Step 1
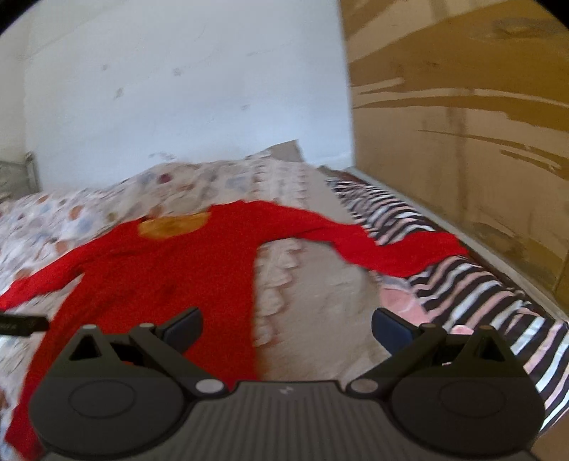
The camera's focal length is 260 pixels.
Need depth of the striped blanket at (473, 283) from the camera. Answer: Roughly 0.296 m.
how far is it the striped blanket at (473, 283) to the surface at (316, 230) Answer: About 0.275 m apart.
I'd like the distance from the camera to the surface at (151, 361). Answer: Its depth is about 0.065 m.
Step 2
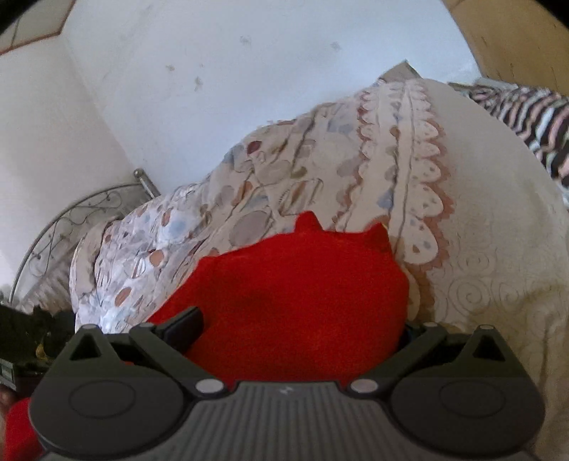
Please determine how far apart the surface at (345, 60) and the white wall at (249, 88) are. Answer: About 0.537 m apart.
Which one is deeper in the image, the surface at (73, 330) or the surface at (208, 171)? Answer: The more distant is the surface at (208, 171).
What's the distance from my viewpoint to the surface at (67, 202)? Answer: Close to 1.318 m.
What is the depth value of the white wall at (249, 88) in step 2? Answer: Close to 1.243 m.
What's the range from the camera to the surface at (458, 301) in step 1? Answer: Approximately 0.291 m.
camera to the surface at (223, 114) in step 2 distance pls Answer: 1.386 m from the camera.
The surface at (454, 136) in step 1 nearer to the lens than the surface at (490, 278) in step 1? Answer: No.
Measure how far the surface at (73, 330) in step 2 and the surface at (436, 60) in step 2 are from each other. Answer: That's roughly 2.084 m.
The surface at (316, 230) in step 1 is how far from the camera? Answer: Around 0.459 m.
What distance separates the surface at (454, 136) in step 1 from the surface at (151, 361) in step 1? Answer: I get 0.807 m.
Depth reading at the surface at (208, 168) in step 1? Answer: Estimated at 0.766 m.
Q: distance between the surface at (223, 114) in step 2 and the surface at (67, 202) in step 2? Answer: They're about 1.230 m apart.
